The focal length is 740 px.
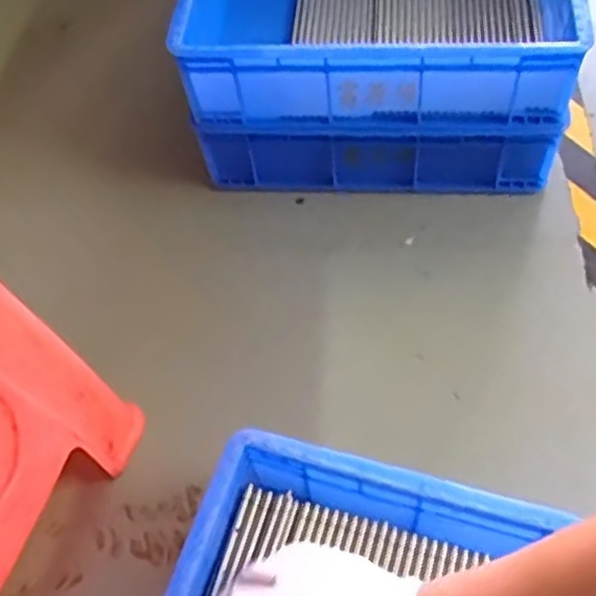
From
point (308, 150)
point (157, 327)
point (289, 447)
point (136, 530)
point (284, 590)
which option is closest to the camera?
point (284, 590)

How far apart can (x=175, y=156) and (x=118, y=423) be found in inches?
12.70

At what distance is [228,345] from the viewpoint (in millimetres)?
863

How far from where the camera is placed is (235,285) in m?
0.855

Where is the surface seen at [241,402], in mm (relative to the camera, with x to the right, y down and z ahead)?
(-65, 119, 861)

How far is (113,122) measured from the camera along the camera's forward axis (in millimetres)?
860

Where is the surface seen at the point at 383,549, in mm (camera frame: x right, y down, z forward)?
(66, 194, 582)

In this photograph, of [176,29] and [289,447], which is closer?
[289,447]

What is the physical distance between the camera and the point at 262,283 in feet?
2.766

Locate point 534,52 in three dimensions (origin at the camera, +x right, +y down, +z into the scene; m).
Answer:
(0.210, -0.217, 0.641)

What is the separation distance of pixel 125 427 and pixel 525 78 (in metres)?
0.494

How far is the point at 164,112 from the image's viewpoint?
0.840 m

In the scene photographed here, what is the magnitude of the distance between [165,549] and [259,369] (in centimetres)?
24.6

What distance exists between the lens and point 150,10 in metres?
0.886

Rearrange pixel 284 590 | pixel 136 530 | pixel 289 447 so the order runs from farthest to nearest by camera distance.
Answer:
pixel 136 530, pixel 289 447, pixel 284 590

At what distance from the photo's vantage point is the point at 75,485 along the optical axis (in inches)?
27.51

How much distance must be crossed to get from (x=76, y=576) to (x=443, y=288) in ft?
1.436

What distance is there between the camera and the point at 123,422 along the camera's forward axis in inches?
27.59

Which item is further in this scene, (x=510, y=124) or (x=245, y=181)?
(x=245, y=181)

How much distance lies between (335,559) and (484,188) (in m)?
0.450

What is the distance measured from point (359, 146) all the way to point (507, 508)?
1.292ft

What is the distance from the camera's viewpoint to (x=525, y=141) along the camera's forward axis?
0.750m
